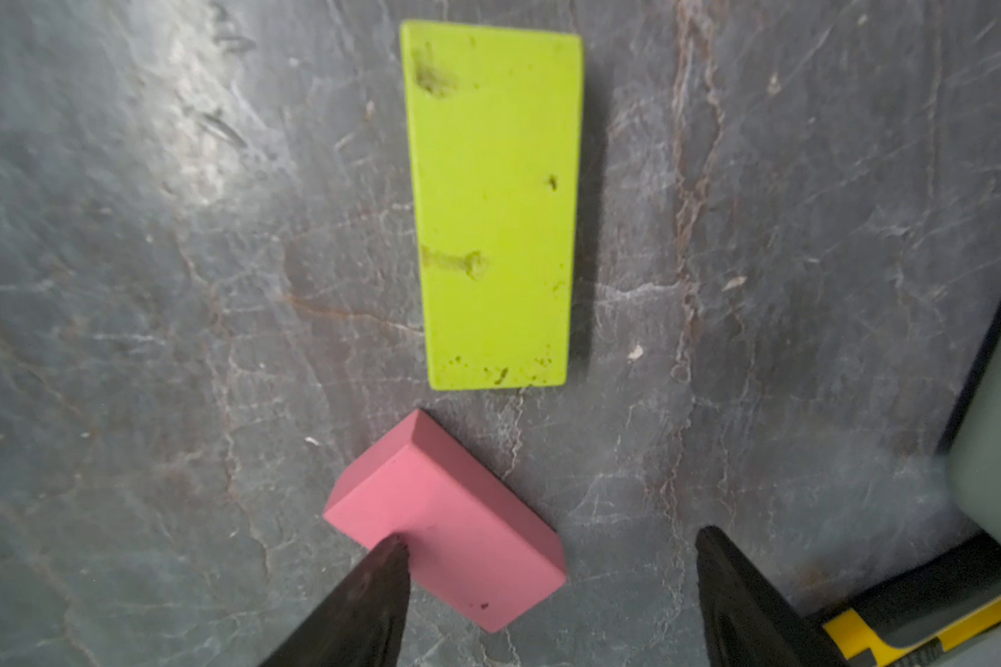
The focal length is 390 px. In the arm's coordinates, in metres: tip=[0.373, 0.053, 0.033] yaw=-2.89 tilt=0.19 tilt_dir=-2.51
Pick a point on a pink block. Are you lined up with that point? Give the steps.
Pink block: at (413, 490)
Where the gripper would land: (540, 516)
Gap right in the picture ≈ -0.030 m
Gap up in the picture ≈ 0.019 m
Picture right, in the arm's axes = (cos(yaw), sin(yaw)) = (cos(-2.89), sin(-2.89)) = (-0.969, -0.249)
Picture up, in the arm's axes = (-sin(yaw), cos(yaw)) = (0.249, -0.969)
Move = gap right × picture right + gap up × picture up = -0.030 × (-0.969, -0.249) + 0.019 × (0.249, -0.969) = (0.034, -0.011) m
New position = tip + move = (0.373, 0.053) + (0.034, -0.011) = (0.407, 0.042) m
Distance to move = √(0.034² + (-0.011)²) = 0.036 m
Lined up (within 0.02 m)? 0.036 ≥ 0.02, so no
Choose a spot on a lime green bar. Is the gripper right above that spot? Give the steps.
Lime green bar: at (492, 84)
Where the gripper would land: (540, 516)
Gap right in the picture ≈ -0.009 m
Gap up in the picture ≈ 0.095 m
Picture right, in the arm's axes = (cos(yaw), sin(yaw)) = (cos(-2.89), sin(-2.89)) = (-0.969, -0.249)
Picture up, in the arm's axes = (-sin(yaw), cos(yaw)) = (0.249, -0.969)
Move = gap right × picture right + gap up × picture up = -0.009 × (-0.969, -0.249) + 0.095 × (0.249, -0.969) = (0.032, -0.090) m
New position = tip + move = (0.373, 0.053) + (0.032, -0.090) = (0.405, -0.037) m
Distance to move = √(0.032² + (-0.090)²) = 0.096 m
Lined up (within 0.02 m)? 0.096 ≥ 0.02, so no
